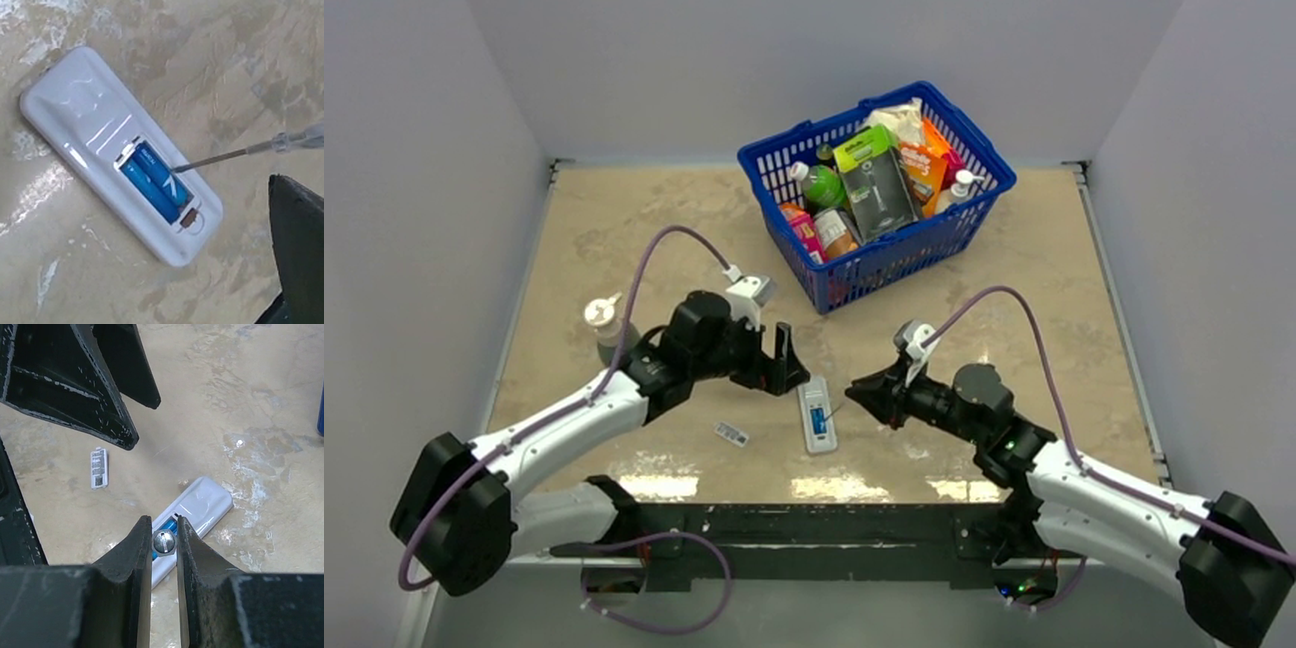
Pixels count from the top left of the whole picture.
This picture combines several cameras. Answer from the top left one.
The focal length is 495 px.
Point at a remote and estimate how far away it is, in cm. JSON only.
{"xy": [74, 103], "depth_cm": 24.2}
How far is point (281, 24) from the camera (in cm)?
33.8
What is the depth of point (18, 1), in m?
0.251
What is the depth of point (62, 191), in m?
0.259
